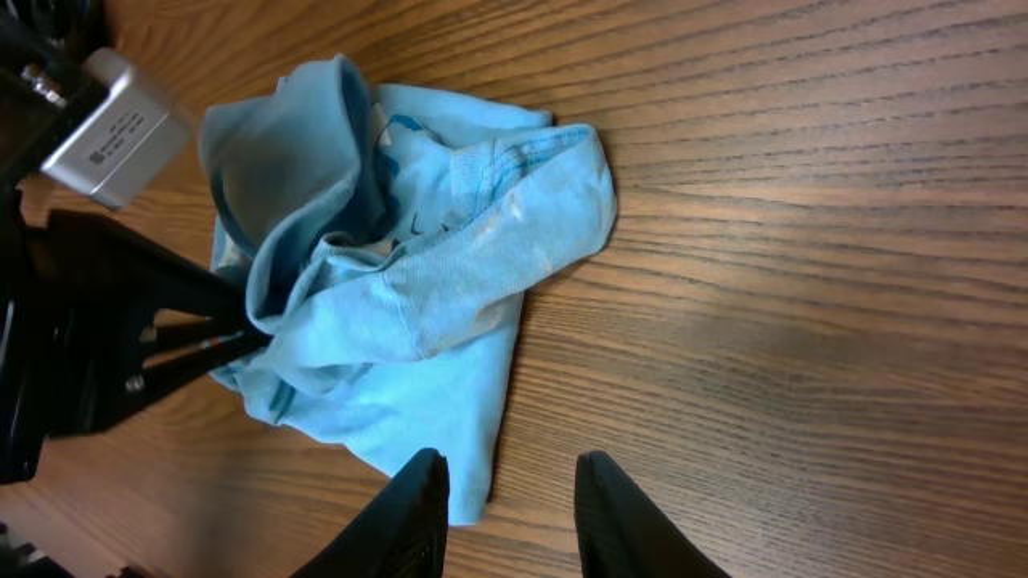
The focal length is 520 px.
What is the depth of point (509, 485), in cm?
27.6
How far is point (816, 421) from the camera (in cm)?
20.2
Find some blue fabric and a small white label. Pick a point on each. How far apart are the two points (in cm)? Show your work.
Blue fabric: at (408, 198), depth ≈ 26.5 cm
Small white label: at (113, 145), depth ≈ 16.4 cm
Difference across the image ≈ 7.5 cm
Depth difference = 26.5 − 16.4 = 10.1 cm
Straight-line distance = √(difference across the image² + depth difference²) = √(7.5² + 10.1²) = 12.6 cm
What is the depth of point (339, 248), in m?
0.23
